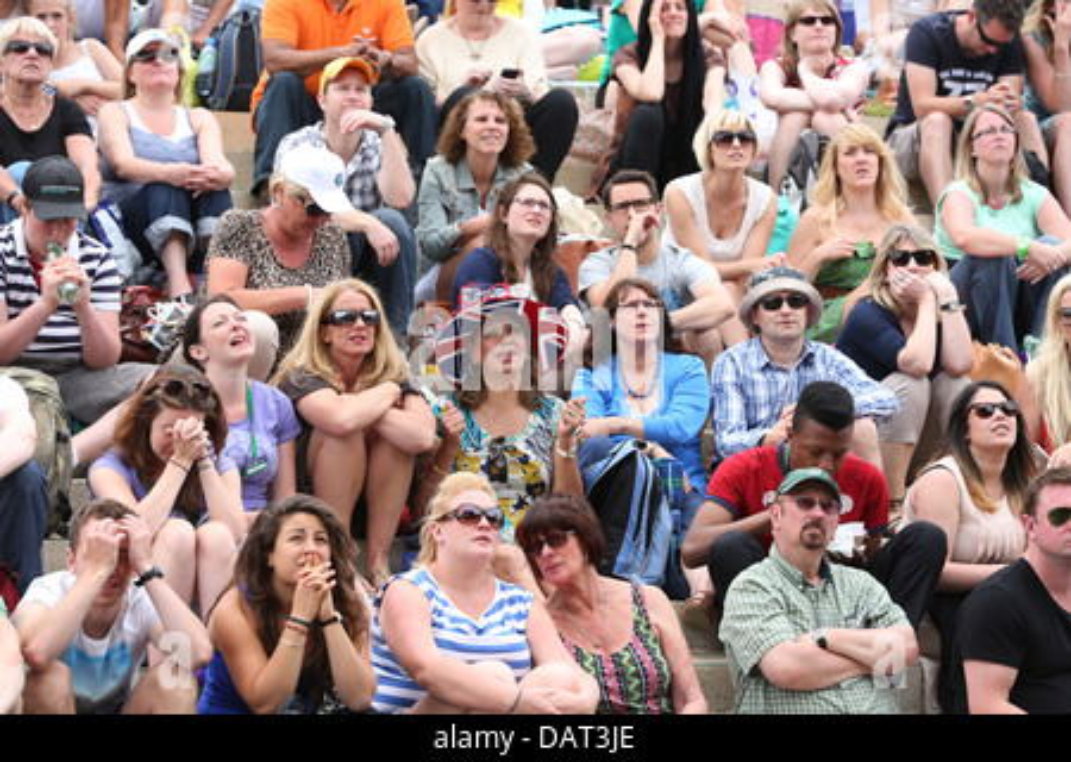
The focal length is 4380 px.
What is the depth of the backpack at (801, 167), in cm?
1904.7
